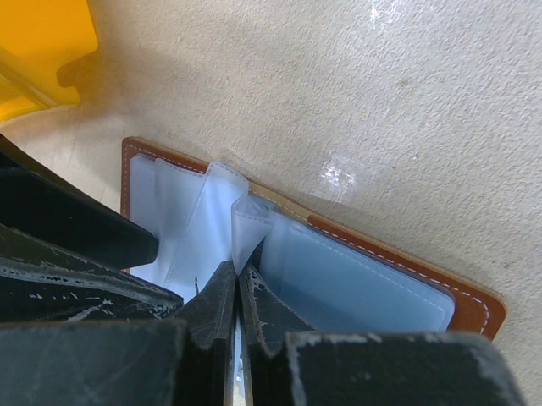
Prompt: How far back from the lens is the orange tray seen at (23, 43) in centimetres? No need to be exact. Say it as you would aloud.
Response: Thirteen centimetres

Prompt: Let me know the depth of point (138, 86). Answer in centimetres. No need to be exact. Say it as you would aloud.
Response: Sixteen centimetres

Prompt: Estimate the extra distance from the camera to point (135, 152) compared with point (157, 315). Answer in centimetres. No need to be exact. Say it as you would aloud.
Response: Three centimetres

